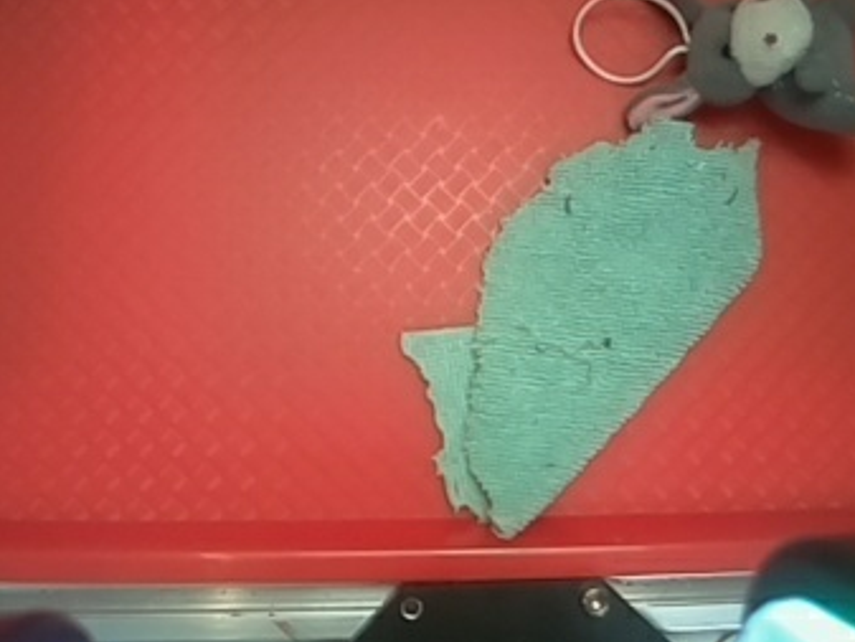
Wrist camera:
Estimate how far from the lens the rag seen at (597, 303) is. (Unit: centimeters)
29.1 centimeters
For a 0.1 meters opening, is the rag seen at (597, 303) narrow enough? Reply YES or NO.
YES
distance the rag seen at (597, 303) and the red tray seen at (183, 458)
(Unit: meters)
0.154 meters
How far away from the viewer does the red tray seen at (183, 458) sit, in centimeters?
29.1 centimeters
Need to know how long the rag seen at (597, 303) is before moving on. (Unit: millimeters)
148 millimeters
